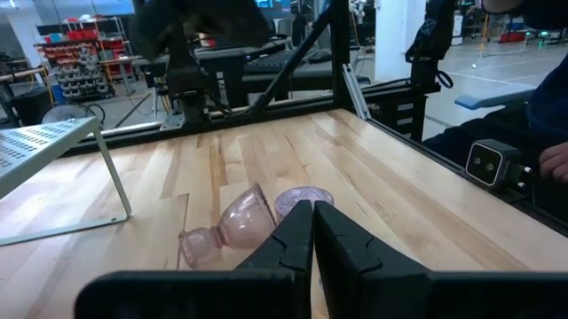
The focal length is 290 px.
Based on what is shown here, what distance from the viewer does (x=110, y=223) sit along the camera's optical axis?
371mm

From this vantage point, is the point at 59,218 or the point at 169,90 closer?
the point at 59,218

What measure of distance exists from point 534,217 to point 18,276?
1.788 feet

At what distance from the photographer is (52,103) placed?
350.8 cm

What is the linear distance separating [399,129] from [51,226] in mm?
763

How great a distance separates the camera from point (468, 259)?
0.26 metres

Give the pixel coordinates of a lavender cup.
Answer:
(303, 195)

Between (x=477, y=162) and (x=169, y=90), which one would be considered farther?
(x=169, y=90)

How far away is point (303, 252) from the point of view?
66 mm

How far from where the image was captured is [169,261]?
0.30m

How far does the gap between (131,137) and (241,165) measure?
1.066ft

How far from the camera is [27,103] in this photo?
3.21 meters

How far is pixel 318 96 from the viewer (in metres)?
0.79

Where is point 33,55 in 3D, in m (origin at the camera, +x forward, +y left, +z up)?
(3.457, 3.079, 1.302)

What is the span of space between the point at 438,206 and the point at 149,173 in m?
0.45

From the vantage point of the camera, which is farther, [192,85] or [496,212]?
[192,85]

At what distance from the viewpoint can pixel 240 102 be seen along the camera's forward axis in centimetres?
99.0

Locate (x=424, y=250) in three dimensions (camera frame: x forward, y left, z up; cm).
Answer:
(27.2, -13.2, -8.4)
